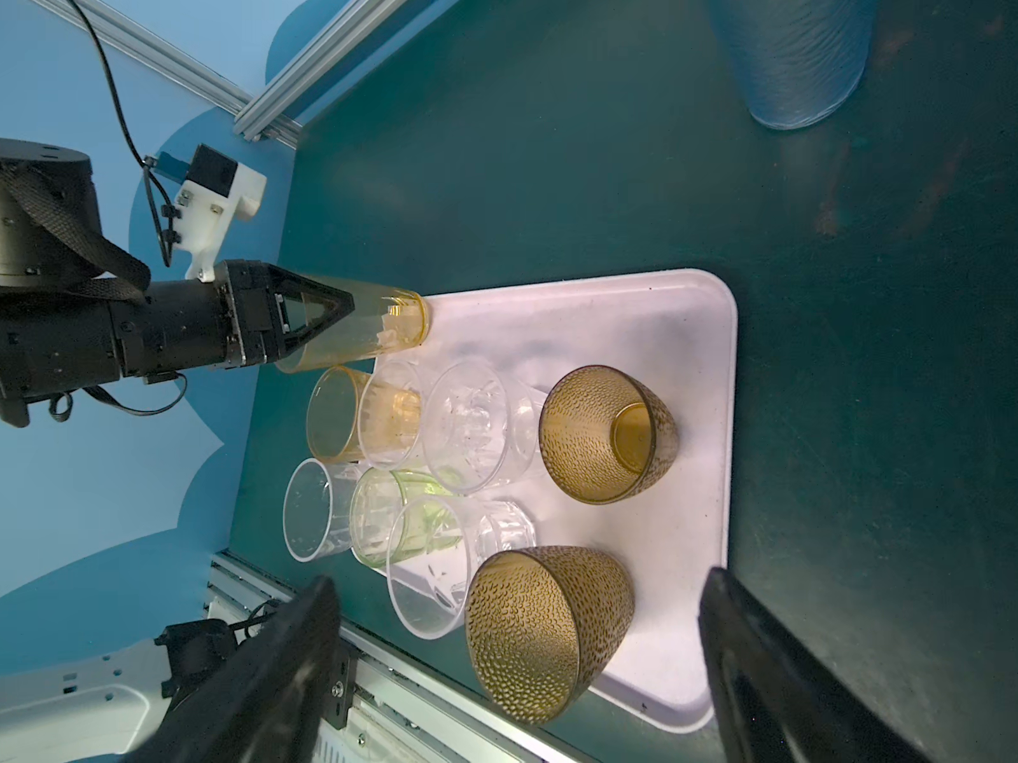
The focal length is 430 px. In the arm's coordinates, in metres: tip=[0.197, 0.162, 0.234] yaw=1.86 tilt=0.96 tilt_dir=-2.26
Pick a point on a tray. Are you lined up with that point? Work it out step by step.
Tray: at (652, 324)
Where the gripper would land if lowered straight down: (732, 523)
Gap right in the picture ≈ -0.036 m
Gap up in the picture ≈ 0.130 m
Picture right, in the arm's axes = (cos(yaw), sin(yaw)) = (cos(1.86), sin(1.86)) = (-0.285, 0.958)
Picture up, in the arm's axes = (-sin(yaw), cos(yaw)) = (-0.958, -0.285)
Move = gap right × picture right + gap up × picture up = -0.036 × (-0.285, 0.958) + 0.130 × (-0.958, -0.285) = (-0.114, -0.072) m
Target = tip + move = (0.197, 0.162) + (-0.114, -0.072) = (0.083, 0.090) m
Distance to move = √((-0.114)² + (-0.072)²) = 0.135 m
Lined up (within 0.02 m)? 0.135 ≥ 0.02, so no
